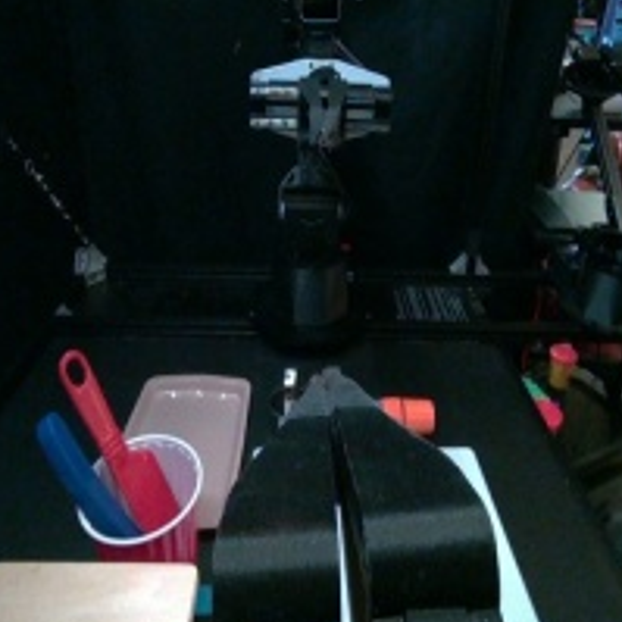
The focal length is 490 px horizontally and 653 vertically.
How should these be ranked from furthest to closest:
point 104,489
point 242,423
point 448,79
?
point 448,79 → point 242,423 → point 104,489

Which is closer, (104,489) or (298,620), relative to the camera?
(298,620)

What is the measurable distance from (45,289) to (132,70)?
31.7cm

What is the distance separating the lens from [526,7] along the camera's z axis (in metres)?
0.78

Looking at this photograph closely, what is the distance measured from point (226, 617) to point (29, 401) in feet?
2.10

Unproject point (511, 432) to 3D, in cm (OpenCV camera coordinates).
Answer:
(24.2, 11.1, 58.5)

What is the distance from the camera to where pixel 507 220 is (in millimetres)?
859

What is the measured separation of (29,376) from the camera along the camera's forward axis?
2.115ft

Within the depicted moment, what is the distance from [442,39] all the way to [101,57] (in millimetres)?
577

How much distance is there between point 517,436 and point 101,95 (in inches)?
30.68

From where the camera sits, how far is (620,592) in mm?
439

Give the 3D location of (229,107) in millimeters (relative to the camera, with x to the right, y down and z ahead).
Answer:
(-144, -271, 877)

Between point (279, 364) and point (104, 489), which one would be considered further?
point (279, 364)

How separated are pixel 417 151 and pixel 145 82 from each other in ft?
1.60

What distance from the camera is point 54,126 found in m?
0.82

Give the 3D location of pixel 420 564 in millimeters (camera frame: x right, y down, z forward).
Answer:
(16, 28, 70)

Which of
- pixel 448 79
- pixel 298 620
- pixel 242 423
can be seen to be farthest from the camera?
pixel 448 79

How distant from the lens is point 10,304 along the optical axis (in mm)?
699

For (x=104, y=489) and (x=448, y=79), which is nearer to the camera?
(x=104, y=489)

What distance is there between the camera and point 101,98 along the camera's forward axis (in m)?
0.86

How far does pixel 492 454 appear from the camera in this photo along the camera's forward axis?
0.56 m

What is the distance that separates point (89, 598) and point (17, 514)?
0.852 feet

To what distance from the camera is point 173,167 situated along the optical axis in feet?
2.98
